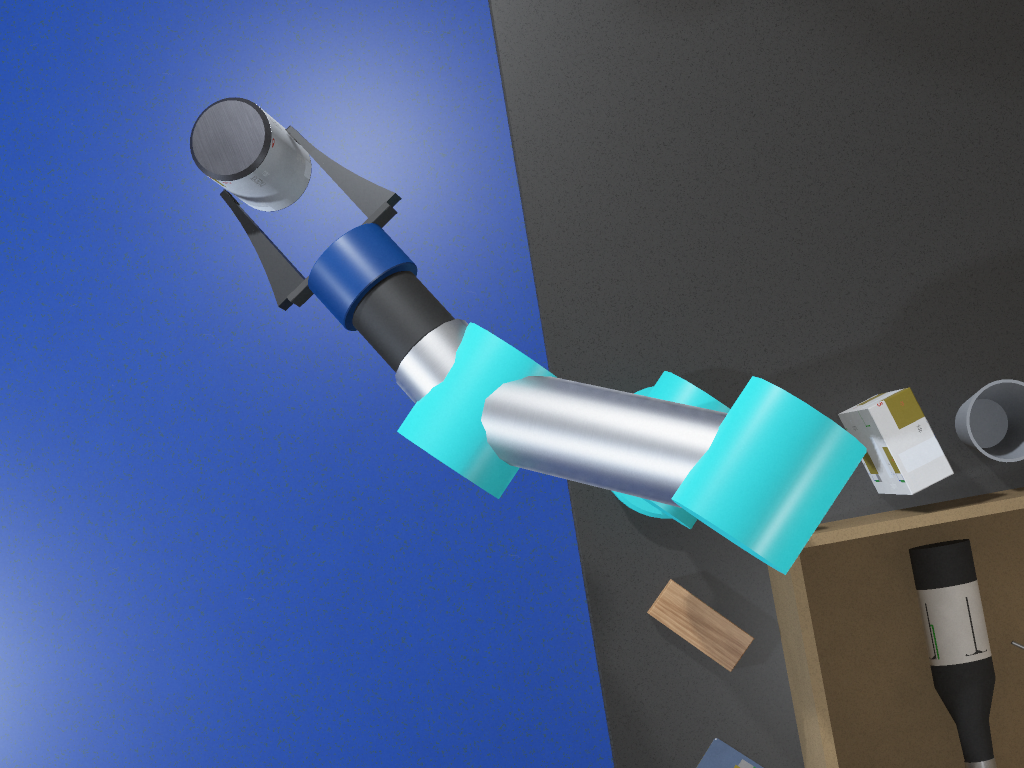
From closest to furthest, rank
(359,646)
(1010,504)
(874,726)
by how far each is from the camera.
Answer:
(1010,504) → (874,726) → (359,646)

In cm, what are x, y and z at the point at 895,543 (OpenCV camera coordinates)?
(38.4, 16.0, 206.4)

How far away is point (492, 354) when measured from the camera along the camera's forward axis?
1667mm

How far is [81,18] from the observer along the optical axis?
119.14 inches

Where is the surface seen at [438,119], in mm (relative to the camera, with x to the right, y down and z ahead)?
(-108, -388, 3020)

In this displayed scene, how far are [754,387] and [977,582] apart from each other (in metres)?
0.62

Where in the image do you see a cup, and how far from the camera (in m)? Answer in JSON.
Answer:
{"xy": [994, 421], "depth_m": 2.069}

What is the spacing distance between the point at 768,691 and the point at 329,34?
1.37 meters

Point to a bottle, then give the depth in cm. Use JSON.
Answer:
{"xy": [957, 642], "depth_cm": 200.0}

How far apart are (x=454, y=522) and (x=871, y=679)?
1.04 metres

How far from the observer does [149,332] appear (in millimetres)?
3005

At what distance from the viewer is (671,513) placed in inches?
73.37

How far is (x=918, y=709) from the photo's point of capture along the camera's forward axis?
6.747 feet

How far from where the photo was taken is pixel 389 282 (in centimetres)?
172.0

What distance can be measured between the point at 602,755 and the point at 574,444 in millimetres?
1469

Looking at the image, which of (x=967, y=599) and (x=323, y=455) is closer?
(x=967, y=599)

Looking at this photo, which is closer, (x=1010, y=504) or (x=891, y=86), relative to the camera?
(x=1010, y=504)

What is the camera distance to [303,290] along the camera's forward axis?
175.9cm

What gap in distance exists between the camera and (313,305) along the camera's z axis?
3.01m
